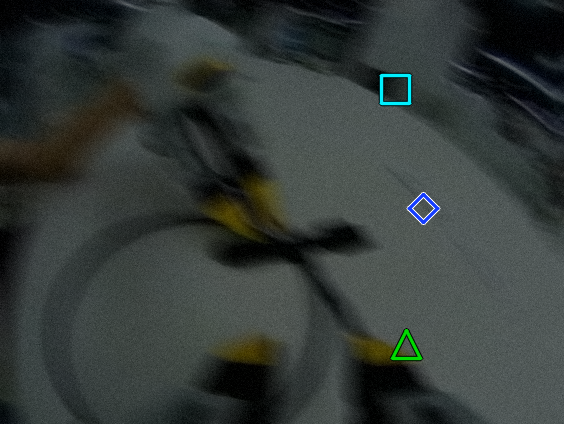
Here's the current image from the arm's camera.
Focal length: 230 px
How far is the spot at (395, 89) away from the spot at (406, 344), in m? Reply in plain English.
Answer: 3.041 m
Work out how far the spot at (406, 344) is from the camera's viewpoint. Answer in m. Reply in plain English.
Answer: The spot at (406, 344) sits about 0.141 m away.
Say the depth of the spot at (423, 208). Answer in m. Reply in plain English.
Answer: It's roughly 0.291 m from the lens.
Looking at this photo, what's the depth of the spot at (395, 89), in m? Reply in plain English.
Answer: Estimated at 2.332 m.
